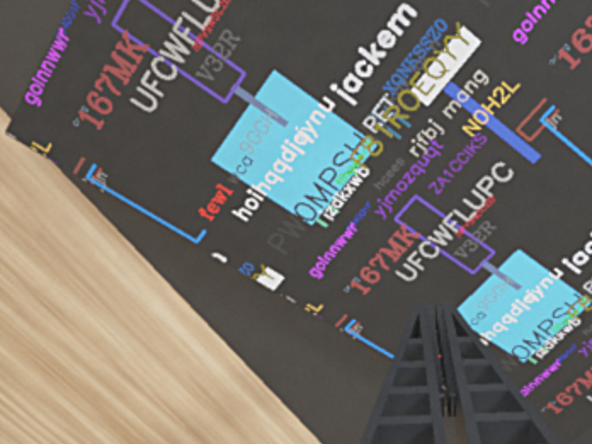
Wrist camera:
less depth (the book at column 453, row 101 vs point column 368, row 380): book at column 453, row 101
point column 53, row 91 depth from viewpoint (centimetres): 16
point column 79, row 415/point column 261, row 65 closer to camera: point column 261, row 65
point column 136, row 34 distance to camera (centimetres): 16
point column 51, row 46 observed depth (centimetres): 16
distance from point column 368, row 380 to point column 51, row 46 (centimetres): 15
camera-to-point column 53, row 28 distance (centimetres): 17
